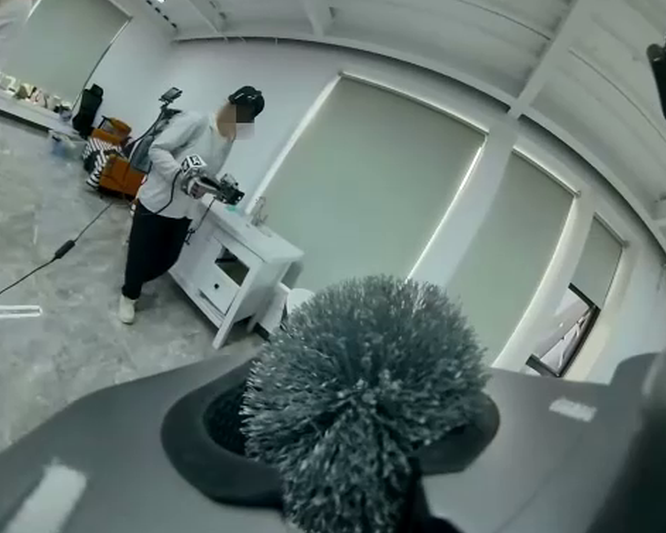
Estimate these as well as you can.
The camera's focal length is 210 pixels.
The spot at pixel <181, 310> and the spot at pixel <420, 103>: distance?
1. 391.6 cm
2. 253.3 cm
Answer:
2
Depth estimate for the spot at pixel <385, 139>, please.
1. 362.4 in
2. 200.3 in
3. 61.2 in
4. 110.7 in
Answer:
3
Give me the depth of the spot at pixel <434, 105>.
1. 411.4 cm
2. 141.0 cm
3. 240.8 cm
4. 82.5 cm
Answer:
2
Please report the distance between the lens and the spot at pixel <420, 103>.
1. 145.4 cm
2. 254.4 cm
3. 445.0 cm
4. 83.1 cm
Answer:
1
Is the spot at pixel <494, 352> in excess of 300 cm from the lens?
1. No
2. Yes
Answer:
1
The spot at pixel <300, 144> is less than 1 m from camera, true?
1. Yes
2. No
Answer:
2
